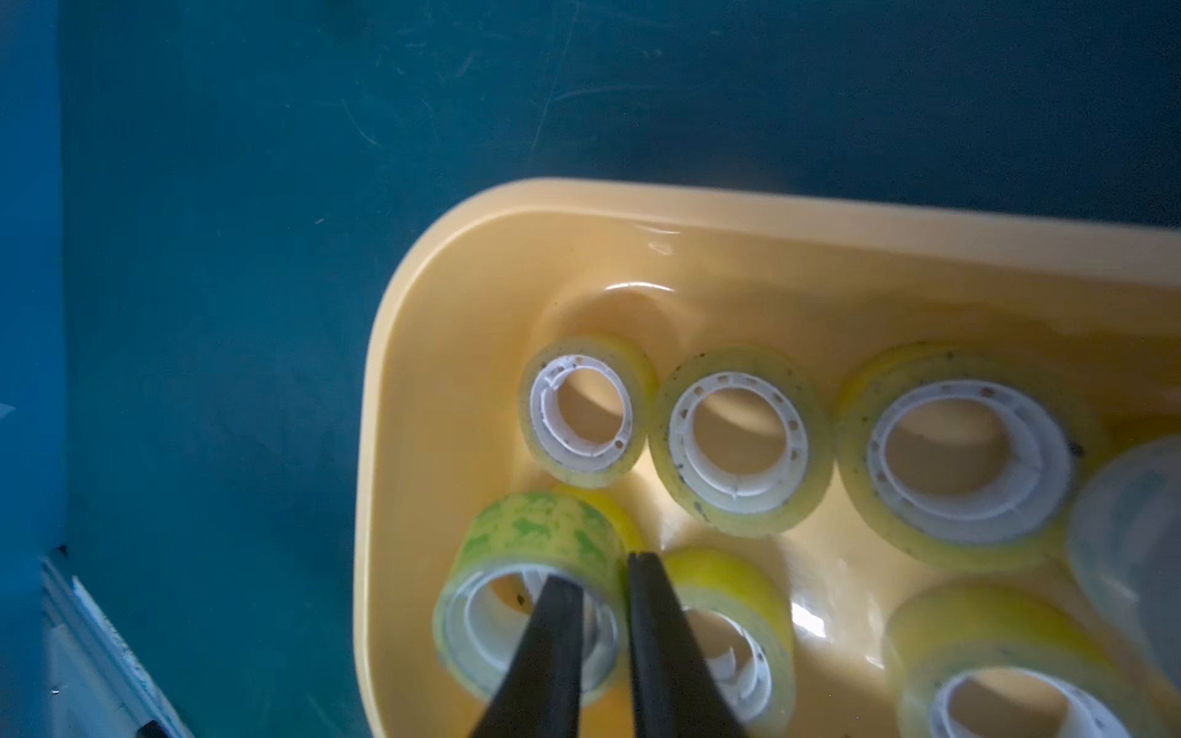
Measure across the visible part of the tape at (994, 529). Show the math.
Actual size ≈ 4.6 cm
Opposite edges: (912, 555), (1005, 357)
Apparent size = √((1005 - 912)² + (555 - 357)²) = 219 px
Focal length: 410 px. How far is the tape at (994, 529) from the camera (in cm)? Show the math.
Depth = focal length × actual size / apparent size = 410 × 4.6 / 219 = 8.6 cm
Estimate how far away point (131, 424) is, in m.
0.30
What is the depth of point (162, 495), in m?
0.30
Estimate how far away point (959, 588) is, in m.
0.11
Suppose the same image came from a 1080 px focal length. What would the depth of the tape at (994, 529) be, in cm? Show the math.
Depth = focal length × actual size / apparent size = 1080 × 4.6 / 219 = 22.7 cm
